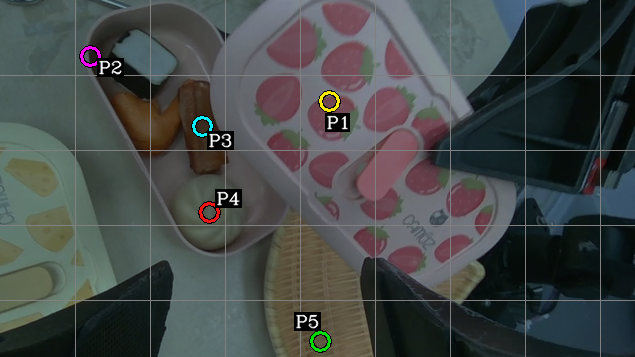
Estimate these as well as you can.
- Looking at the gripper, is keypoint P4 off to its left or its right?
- Left
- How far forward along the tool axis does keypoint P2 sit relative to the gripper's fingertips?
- Approximately 6.4 inches
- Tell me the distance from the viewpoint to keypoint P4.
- Approximately 11.1 inches
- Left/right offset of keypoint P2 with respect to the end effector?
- Left by 5.1 inches
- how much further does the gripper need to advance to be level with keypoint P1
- Approximately 2.9 inches
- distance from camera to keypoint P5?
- Approximately 13.9 inches
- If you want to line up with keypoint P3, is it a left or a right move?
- Left
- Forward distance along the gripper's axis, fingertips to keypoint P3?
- Approximately 6.3 inches
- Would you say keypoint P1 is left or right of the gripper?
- Right
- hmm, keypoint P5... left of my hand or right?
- Right
